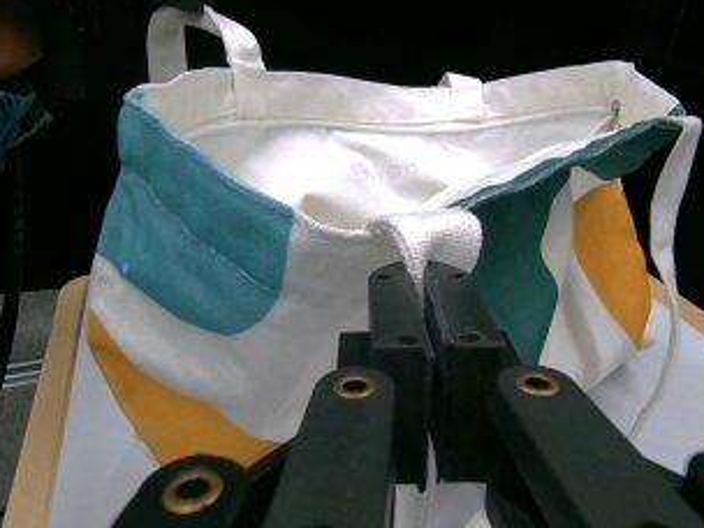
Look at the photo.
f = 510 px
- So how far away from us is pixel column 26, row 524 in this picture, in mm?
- 279 mm.
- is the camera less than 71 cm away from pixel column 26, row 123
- Yes.
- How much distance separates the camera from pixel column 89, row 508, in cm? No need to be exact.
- 28 cm.
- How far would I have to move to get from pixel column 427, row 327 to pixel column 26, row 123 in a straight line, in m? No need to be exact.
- 0.39 m.
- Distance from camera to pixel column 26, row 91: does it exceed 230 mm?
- Yes.
